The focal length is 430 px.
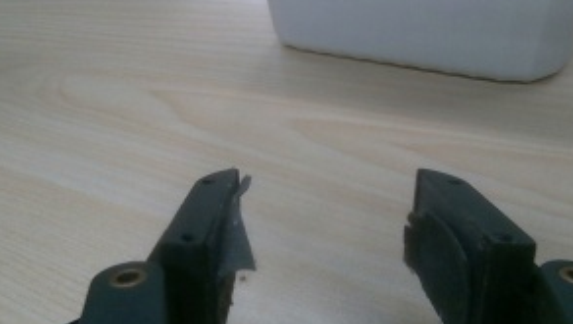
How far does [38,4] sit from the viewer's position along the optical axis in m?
0.362

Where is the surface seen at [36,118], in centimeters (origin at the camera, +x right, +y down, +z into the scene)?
(-13.7, -2.4, 23.3)

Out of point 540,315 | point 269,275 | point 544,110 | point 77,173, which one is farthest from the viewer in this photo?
point 77,173

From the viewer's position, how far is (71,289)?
5.83 inches

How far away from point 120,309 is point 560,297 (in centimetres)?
6.2

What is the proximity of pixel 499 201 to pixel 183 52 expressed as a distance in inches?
7.59

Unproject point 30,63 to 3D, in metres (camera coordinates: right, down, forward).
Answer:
(-0.170, -0.065, 0.284)

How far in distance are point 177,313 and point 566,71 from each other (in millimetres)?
191

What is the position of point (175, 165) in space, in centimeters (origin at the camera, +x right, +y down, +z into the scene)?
(-4.8, 0.2, 18.5)

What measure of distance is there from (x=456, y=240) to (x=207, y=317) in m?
0.046

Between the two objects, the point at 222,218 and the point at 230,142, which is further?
the point at 230,142

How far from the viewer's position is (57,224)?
0.564 feet

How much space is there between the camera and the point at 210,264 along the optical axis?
0.071 metres

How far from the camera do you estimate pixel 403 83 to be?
0.198 m

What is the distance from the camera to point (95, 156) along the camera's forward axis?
0.200m

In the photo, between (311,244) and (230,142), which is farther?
(230,142)

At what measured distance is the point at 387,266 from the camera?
13.3 cm

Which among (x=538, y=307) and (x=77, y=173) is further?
(x=77, y=173)

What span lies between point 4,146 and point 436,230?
0.222 meters

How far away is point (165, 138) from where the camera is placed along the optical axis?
0.655ft

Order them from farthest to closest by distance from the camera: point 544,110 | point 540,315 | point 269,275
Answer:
point 544,110
point 269,275
point 540,315

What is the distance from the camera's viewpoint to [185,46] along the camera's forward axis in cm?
26.2
